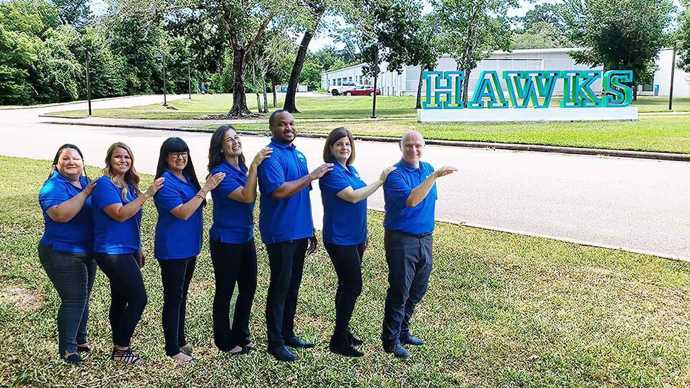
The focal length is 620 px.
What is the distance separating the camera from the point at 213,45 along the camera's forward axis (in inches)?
1522

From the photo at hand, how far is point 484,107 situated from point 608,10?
98.3ft

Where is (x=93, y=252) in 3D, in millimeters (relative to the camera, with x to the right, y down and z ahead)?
(-1466, 343, 3625)

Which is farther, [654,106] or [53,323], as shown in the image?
[654,106]

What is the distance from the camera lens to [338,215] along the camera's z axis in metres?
3.73

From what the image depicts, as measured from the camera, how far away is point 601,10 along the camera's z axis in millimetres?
53000

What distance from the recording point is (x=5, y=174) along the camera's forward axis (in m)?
13.0

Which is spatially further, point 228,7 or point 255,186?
point 228,7

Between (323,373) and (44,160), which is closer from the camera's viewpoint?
(323,373)

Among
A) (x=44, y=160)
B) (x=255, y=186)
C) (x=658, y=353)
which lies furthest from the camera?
(x=44, y=160)

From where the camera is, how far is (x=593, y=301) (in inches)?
215

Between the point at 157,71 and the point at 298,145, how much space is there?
6273 cm

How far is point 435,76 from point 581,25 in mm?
36846

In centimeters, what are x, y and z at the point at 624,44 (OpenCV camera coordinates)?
(2318, -1244, 5166)

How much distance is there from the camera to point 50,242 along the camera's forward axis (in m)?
3.62

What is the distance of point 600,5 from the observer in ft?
174

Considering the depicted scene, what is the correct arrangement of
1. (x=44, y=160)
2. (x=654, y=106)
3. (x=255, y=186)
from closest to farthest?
(x=255, y=186)
(x=44, y=160)
(x=654, y=106)

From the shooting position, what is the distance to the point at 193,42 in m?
38.3

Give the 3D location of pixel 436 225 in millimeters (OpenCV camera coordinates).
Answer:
(1218, 427, 8305)

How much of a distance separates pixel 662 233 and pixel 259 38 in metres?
30.2

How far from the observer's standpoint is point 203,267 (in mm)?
6297

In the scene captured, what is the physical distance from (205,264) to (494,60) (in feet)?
199

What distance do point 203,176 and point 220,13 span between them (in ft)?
70.4
